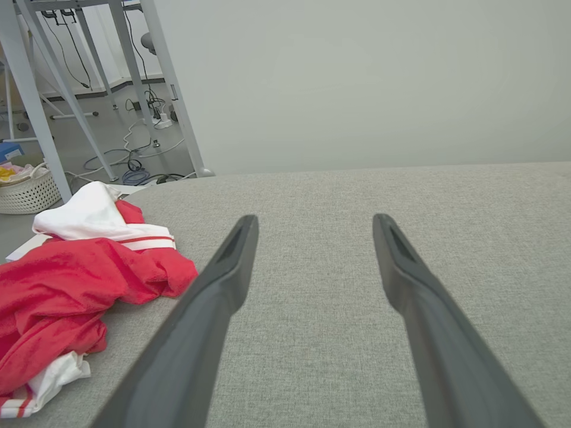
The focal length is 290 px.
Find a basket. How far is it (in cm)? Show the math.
Location: (27, 197)
Endpoints: (14, 183), (30, 213)
Apparent size = sqrt((30 - 14)**2 + (213 - 183)**2) = 34 px
Actual size ~ 12.3 cm
Depth = focal length * actual size / apparent size = 290 * 12.3 / 34 = 104.9 cm
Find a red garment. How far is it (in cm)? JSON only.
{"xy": [37, 299], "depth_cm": 22.9}
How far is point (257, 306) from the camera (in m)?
0.260
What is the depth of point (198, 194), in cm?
43.7
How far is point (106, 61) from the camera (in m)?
2.393
